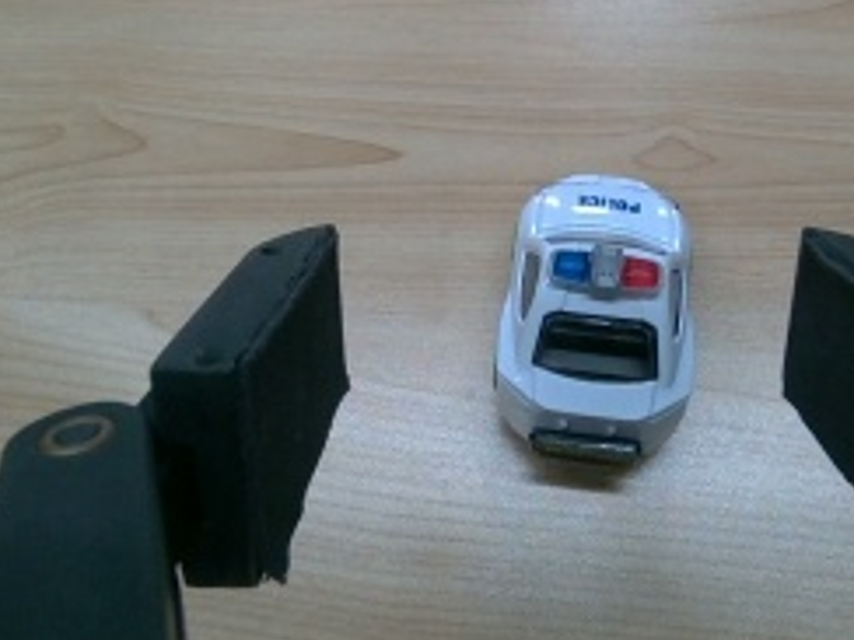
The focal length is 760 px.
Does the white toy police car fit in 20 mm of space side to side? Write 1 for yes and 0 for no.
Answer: 0
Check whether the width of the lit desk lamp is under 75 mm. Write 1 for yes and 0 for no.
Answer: No lit desk lamp in view, so I can't say.
